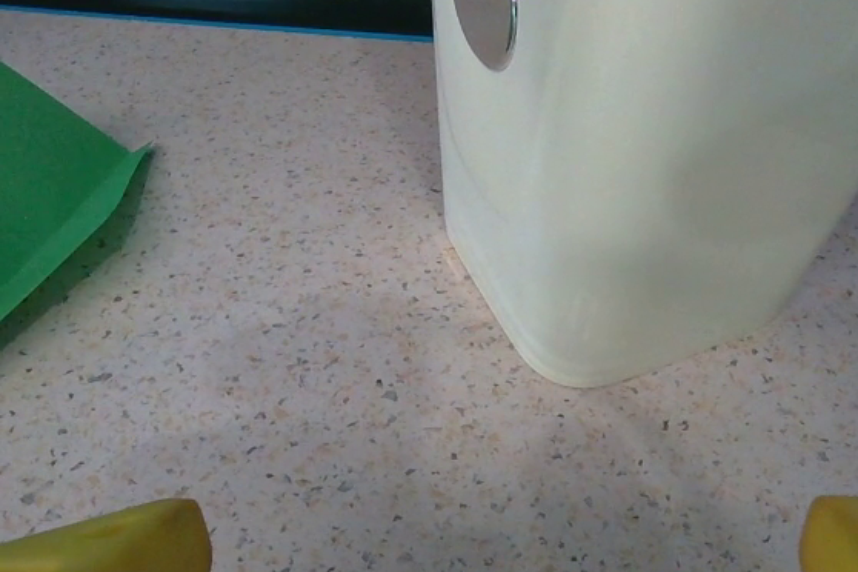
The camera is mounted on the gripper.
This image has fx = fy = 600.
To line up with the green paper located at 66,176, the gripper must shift left.
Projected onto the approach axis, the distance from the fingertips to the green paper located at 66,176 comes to 0.191m.
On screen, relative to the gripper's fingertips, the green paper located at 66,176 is higher.
